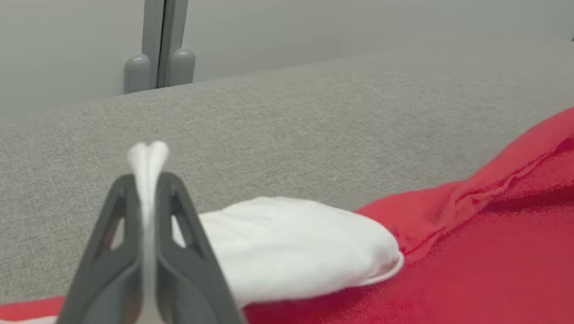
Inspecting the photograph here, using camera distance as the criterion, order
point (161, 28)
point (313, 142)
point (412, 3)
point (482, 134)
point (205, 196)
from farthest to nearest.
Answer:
point (412, 3)
point (161, 28)
point (482, 134)
point (313, 142)
point (205, 196)

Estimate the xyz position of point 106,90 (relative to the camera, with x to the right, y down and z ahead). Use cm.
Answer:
(-25.1, -10.3, 62.1)

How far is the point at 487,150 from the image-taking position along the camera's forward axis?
365 mm

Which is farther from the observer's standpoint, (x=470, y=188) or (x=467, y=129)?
(x=467, y=129)

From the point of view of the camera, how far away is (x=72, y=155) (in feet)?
0.883

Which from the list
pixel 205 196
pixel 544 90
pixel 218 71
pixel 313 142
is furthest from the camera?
pixel 218 71

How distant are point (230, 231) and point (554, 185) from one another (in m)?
0.231

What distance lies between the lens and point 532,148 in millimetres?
297

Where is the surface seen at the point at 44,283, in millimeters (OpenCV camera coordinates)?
(-109, 57, 193)

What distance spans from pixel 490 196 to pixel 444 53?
28.8cm

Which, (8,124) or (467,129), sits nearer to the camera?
(8,124)

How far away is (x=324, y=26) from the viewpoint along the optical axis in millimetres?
796

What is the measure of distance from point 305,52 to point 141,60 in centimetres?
29.9

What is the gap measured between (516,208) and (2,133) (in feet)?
1.054

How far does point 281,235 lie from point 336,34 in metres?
0.719

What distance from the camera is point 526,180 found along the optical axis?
30.0 cm

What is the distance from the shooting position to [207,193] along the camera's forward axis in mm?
266

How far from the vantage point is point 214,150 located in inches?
11.86

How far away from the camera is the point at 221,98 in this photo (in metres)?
0.365

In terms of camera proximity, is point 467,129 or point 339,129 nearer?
point 339,129

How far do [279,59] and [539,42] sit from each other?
0.342m

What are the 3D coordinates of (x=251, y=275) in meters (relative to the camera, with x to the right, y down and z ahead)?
(-0.010, 0.033, 0.136)

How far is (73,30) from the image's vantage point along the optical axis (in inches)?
21.18
